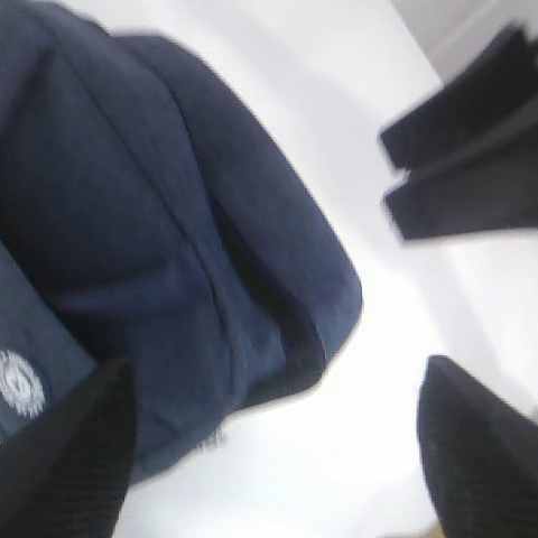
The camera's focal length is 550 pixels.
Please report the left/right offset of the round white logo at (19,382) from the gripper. Left 12.1 centimetres.
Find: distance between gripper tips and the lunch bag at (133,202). 11.0 centimetres.
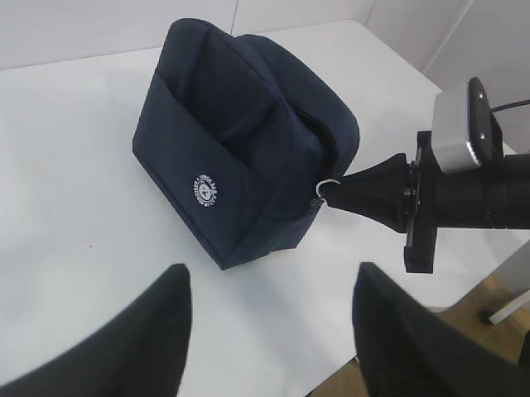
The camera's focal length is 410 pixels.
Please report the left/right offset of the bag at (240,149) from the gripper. Left 2.8 centimetres.
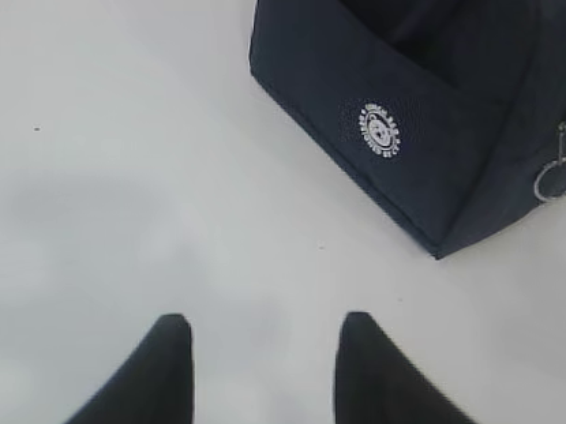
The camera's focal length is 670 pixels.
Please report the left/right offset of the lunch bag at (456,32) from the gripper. Right 9.5 centimetres.
